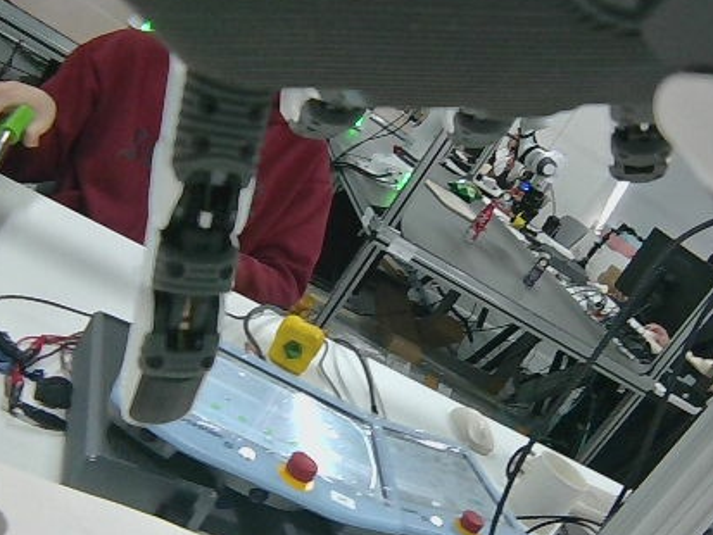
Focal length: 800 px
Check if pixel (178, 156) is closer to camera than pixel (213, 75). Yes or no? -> no
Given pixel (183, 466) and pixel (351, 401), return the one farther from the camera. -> pixel (351, 401)
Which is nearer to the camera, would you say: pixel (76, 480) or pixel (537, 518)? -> pixel (76, 480)
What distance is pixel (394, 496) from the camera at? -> approximately 30.9 inches
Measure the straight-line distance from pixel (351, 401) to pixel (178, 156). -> approximately 35.0 inches
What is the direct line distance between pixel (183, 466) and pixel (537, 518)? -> approximately 21.1 inches
